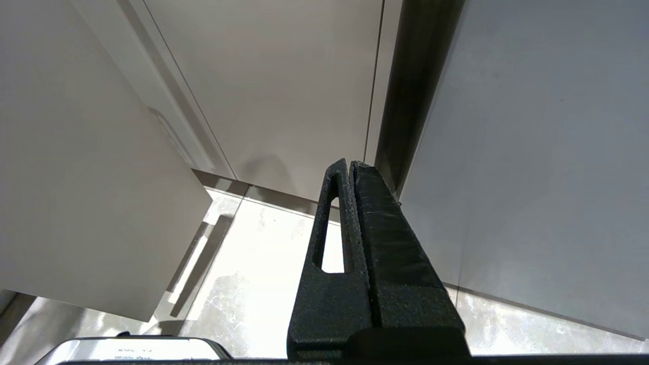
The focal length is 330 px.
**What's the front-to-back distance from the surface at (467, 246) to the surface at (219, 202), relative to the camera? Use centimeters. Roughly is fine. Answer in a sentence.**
The gap is 33 cm.

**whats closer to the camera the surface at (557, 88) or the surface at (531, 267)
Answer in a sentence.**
The surface at (557, 88) is closest.

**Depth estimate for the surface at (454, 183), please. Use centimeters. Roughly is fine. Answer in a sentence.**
It's about 42 cm away.

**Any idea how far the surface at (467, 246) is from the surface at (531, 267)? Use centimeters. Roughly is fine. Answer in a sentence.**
It's about 11 cm.

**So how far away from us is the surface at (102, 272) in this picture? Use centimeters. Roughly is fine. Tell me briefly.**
Looks like 51 cm.

